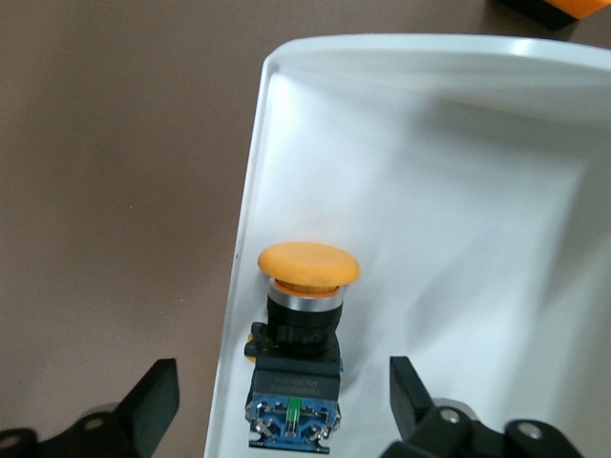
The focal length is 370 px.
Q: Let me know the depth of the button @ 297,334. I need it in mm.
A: approximately 139 mm
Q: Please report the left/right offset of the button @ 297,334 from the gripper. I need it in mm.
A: right 7 mm
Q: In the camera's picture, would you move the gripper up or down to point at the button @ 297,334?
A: up
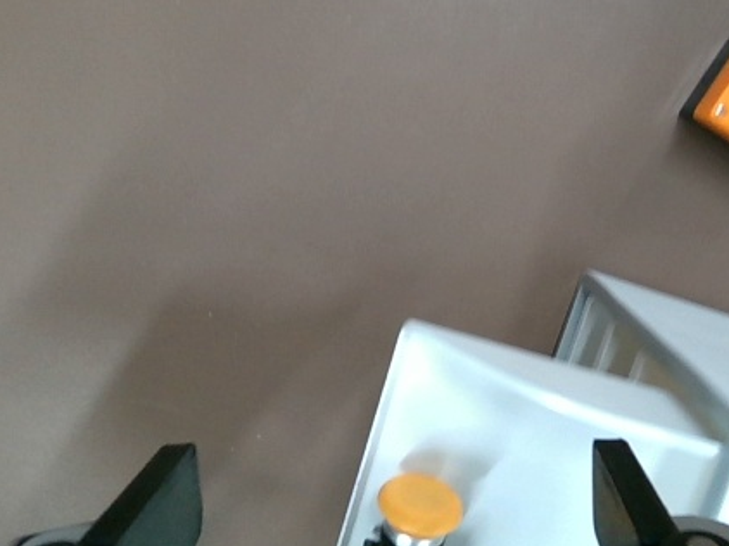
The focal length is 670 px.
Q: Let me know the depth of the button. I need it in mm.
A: approximately 297 mm
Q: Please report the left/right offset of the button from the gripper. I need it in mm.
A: right 3 mm
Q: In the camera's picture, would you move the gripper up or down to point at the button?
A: down
